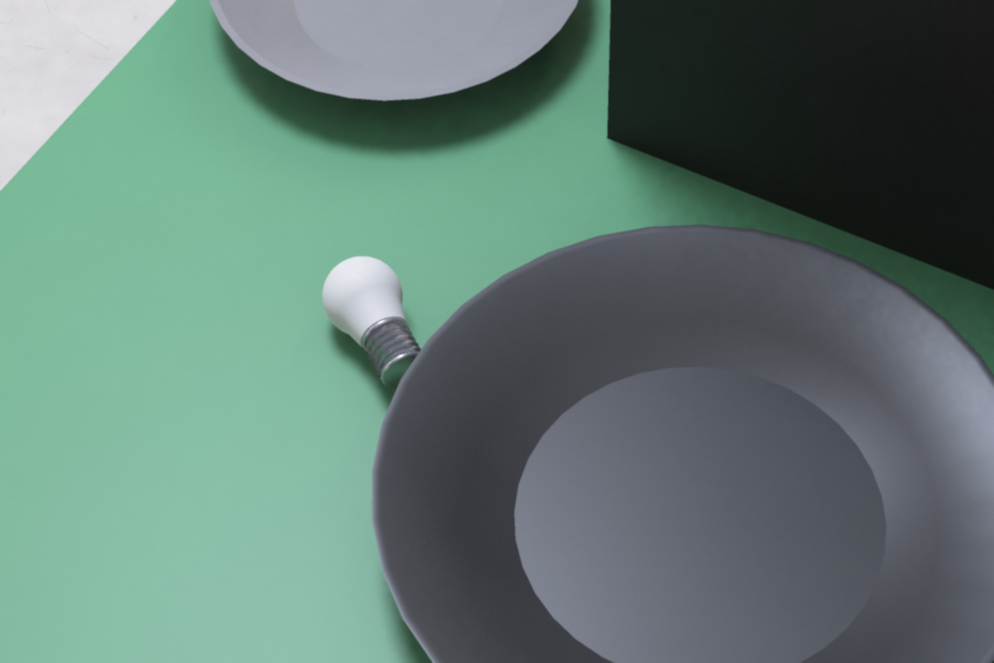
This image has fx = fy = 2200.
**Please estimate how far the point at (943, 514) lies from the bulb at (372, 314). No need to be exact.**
about 0.20 m

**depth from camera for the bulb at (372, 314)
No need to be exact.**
about 0.73 m

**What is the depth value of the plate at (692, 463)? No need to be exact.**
about 0.71 m

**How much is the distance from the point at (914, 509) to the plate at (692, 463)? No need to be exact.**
about 0.07 m

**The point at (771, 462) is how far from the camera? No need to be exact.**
about 0.71 m

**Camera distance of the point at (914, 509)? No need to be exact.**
about 0.70 m

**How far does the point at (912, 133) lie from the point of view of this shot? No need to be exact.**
about 0.72 m

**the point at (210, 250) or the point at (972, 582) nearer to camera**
the point at (972, 582)

